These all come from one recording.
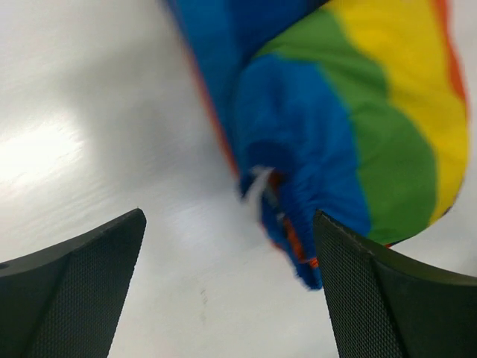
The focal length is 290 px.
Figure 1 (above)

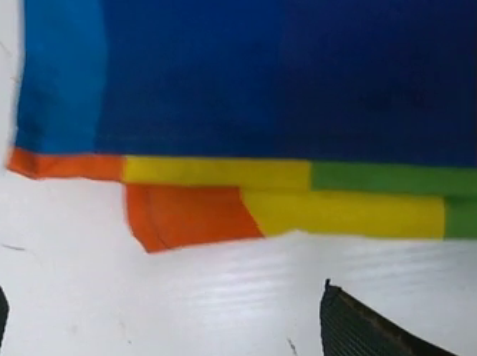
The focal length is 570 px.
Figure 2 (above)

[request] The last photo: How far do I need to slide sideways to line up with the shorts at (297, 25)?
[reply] My estimate is 0.05m to the right.
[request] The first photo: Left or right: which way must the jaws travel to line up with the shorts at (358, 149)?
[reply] Right, as far as I can tell.
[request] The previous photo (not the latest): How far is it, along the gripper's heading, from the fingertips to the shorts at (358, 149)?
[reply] 0.09m forward.
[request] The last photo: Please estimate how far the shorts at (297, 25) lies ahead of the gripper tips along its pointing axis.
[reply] 0.11m along the approach axis.
